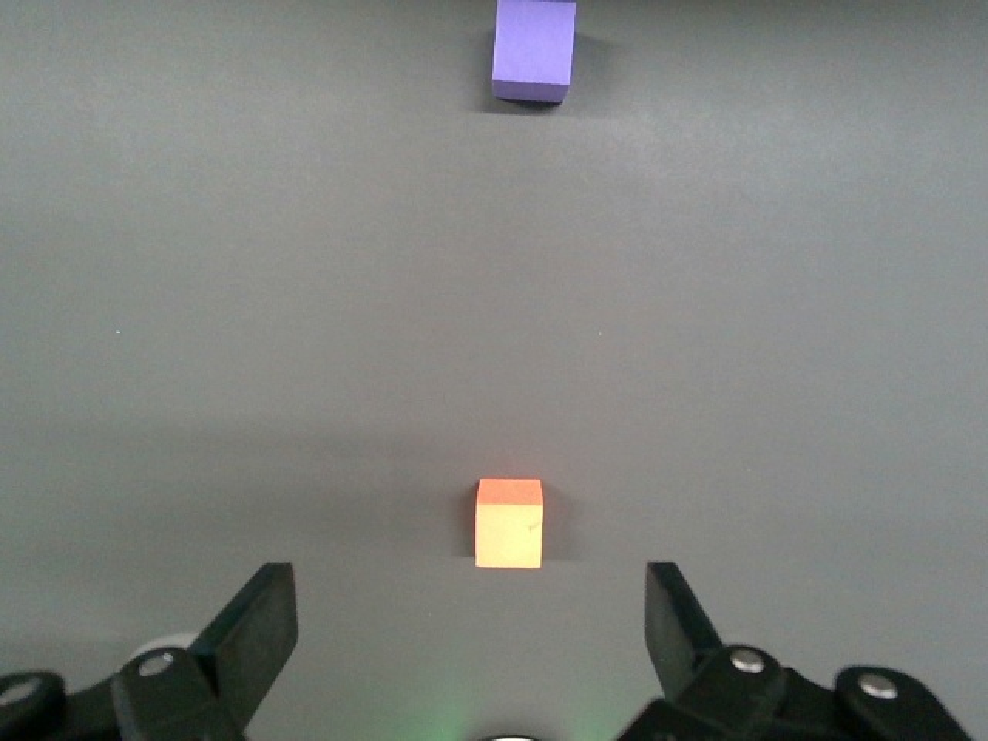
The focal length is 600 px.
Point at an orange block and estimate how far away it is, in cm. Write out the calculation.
Position in the image: (510, 502)
Edges: (509, 479), (509, 567)
Span in the image = 567 - 479 = 88 px
Actual span ≈ 8.2 cm
Distance from the camera = focal length · actual span / span in the image = 600 · 8.2 / 88 = 55.9 cm
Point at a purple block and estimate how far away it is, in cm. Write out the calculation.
Position in the image: (536, 30)
Edges: (494, 47), (571, 52)
Span in the image = √((571 - 494)² + (52 - 47)²) = 77 px
Actual span ≈ 6.0 cm
Distance from the camera = focal length · actual span / span in the image = 600 · 6.0 / 77 = 46.8 cm
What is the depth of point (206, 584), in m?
0.62
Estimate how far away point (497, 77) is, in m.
0.47
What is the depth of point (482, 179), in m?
0.54
